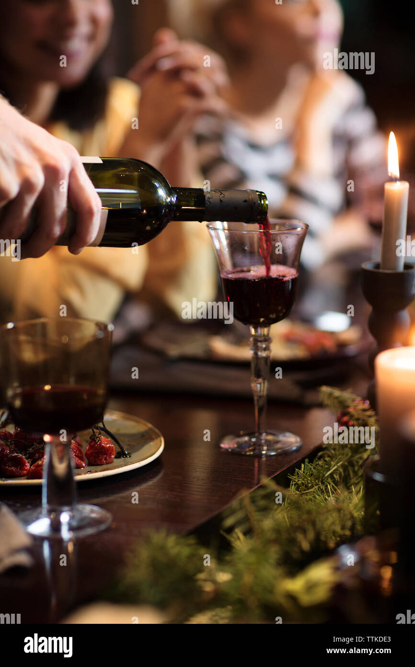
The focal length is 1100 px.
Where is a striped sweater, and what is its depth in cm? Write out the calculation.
Location: (300, 162)
Endpoints: (201, 166), (384, 155)
Size in the image = sqrt((384 - 201)**2 + (166 - 155)**2) = 183 px
Physical size ~ 35.9 cm
Depth = focal length * physical size / size in the image = 1100 * 35.9 / 183 = 215.8 cm
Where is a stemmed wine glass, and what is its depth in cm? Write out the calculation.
Location: (259, 308)
Endpoints: (257, 226), (261, 454)
Size in the image = sqrt((261 - 257)**2 + (454 - 226)**2) = 228 px
Physical size ~ 19.4 cm
Depth = focal length * physical size / size in the image = 1100 * 19.4 / 228 = 93.6 cm
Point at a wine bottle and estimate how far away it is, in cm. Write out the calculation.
Location: (153, 203)
Endpoints: (33, 217), (267, 203)
Size in the image = sqrt((267 - 33)**2 + (217 - 203)**2) = 234 px
Physical size ~ 19.5 cm
Depth = focal length * physical size / size in the image = 1100 * 19.5 / 234 = 91.7 cm
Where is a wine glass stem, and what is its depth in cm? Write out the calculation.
Location: (259, 374)
Endpoints: (259, 327), (264, 446)
Size in the image = sqrt((264 - 259)**2 + (446 - 327)**2) = 119 px
Physical size ~ 10.3 cm
Depth = focal length * physical size / size in the image = 1100 * 10.3 / 119 = 95.2 cm
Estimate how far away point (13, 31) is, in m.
1.624
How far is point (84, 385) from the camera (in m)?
0.752
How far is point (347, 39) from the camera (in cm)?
214.6
